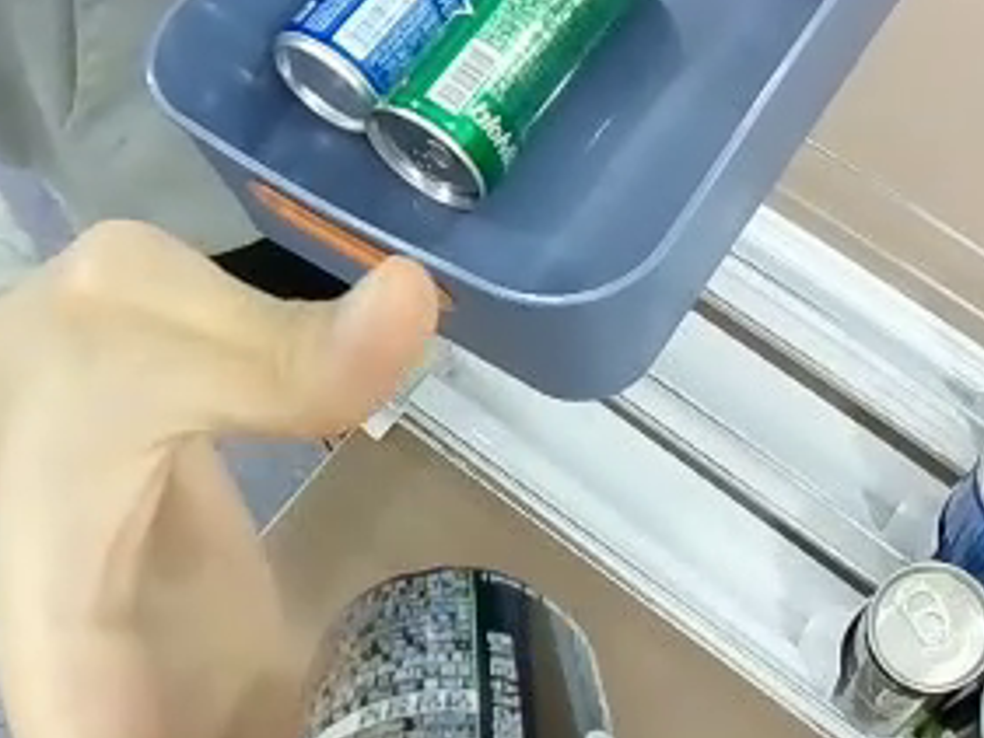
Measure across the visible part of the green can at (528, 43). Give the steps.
Actual size ≈ 4.6 cm
Edges: (477, 2), (573, 80)
Size in pixels = √((573 - 477)² + (80 - 2)²) = 124 px
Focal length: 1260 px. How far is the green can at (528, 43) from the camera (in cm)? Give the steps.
Depth = focal length × actual size / size in pixels = 1260 × 4.6 / 124 = 46.7 cm
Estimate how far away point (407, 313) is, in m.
0.23
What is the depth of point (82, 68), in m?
0.55
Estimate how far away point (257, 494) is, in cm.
164.6
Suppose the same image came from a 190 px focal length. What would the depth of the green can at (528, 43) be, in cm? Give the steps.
Depth = focal length × actual size / size in pixels = 190 × 4.6 / 124 = 7.0 cm
